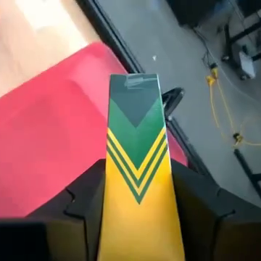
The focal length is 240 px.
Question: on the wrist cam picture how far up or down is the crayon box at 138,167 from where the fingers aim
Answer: Up: 0.4 inches

